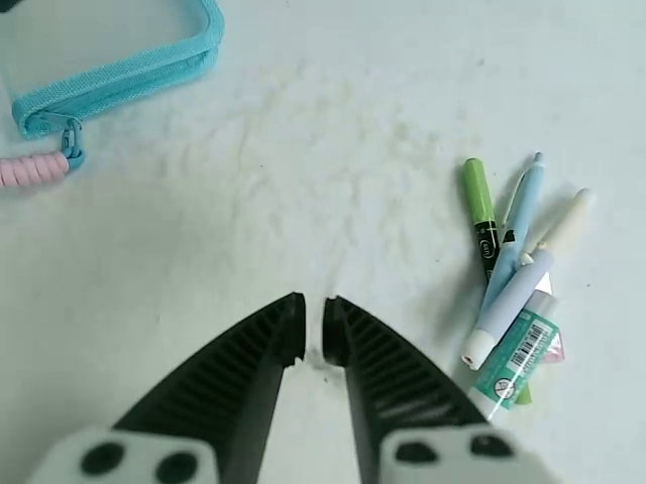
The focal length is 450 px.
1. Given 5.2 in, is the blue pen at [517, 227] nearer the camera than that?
no
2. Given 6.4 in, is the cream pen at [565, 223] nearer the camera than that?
no
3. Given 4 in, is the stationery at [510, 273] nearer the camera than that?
no
